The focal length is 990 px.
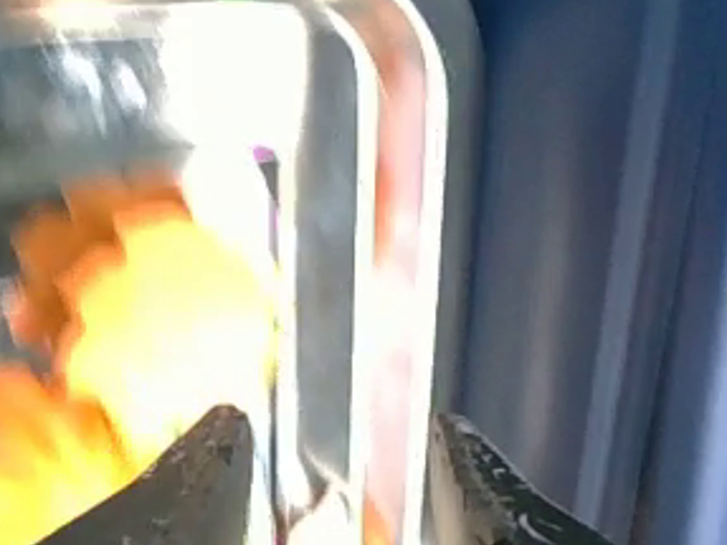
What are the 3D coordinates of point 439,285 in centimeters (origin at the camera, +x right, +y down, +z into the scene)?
(1.7, 0.3, 22.2)

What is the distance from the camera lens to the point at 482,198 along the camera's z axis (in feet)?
0.699

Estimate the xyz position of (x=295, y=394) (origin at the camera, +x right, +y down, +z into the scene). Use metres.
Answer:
(-0.015, 0.026, 0.213)

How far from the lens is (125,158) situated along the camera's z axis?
0.173m

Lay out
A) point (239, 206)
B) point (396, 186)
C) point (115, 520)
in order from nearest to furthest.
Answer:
point (115, 520)
point (239, 206)
point (396, 186)

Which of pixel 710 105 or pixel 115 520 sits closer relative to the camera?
pixel 115 520

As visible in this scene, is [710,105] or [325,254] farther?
[325,254]

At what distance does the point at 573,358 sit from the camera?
19.9cm

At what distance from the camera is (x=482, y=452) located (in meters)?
0.122

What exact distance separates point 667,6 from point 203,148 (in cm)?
8.6

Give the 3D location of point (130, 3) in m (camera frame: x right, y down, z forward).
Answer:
(-0.036, -0.042, 0.155)

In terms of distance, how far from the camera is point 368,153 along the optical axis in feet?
0.669

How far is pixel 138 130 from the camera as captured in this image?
6.81 inches

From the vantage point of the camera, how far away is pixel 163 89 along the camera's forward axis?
0.568ft

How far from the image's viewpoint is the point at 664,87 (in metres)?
0.176

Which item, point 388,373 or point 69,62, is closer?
point 69,62

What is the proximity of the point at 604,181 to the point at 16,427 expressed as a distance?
11.5 centimetres

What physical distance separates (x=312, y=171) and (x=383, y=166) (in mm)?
18

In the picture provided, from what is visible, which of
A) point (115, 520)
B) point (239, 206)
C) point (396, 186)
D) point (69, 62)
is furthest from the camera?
point (396, 186)

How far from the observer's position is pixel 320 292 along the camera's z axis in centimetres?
20.8

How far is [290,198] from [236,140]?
0.018 meters

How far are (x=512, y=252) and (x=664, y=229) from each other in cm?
3.8

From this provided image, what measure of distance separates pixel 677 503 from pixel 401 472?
6.8 centimetres
